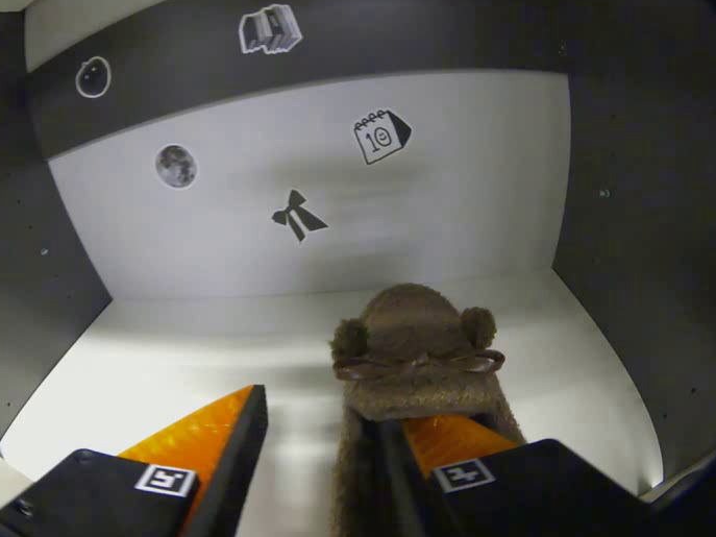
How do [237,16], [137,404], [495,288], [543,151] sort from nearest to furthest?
[237,16] < [137,404] < [543,151] < [495,288]

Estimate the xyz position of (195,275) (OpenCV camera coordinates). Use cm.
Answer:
(-16.0, 1.1, 30.4)

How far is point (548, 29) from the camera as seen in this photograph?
17.1cm

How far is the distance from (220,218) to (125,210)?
4.02 inches

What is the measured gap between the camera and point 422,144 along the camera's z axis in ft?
0.778

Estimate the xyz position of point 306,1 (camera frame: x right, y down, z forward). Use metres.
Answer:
(-0.028, -0.218, 0.166)

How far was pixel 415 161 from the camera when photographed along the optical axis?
245 millimetres

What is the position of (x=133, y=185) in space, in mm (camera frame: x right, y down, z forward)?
(-200, -83, 243)

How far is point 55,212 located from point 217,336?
0.756ft

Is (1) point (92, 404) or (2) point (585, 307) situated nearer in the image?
(1) point (92, 404)

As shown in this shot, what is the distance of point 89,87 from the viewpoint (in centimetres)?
18.0

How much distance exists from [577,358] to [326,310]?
21.7 centimetres

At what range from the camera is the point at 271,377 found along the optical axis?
229mm

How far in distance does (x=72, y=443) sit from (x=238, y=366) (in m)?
0.164

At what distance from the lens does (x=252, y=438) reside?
0.111m

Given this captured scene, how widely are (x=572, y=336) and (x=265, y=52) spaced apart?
0.340 meters

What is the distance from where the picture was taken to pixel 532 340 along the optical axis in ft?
0.754

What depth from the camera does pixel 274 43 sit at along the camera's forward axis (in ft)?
0.608

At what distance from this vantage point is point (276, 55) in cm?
19.2

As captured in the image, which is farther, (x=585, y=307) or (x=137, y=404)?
(x=585, y=307)

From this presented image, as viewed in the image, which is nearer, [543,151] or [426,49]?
[426,49]

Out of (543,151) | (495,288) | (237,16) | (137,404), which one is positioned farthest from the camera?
(495,288)

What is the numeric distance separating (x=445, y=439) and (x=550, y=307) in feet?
0.694
